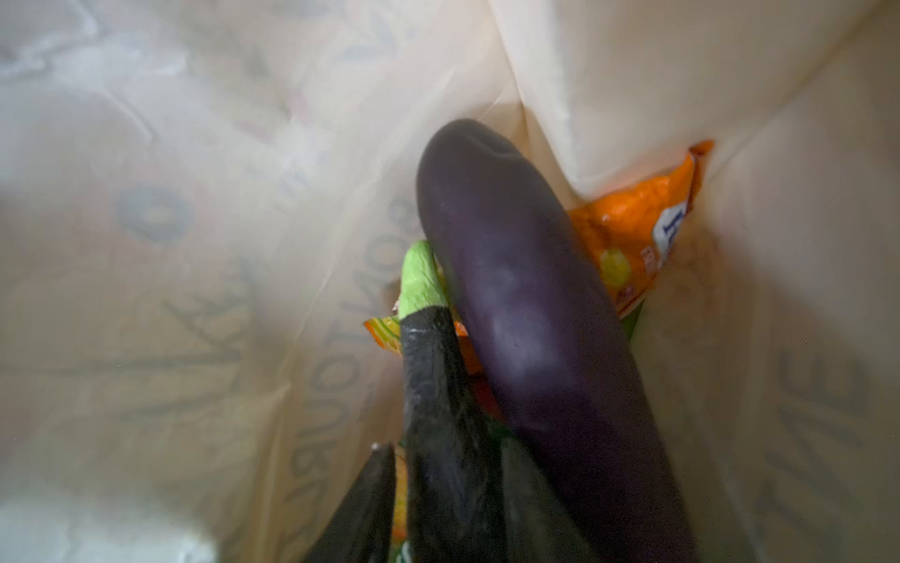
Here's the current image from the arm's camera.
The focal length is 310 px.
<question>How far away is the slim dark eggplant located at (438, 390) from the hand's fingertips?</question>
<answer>Distance is 2.4cm.</answer>
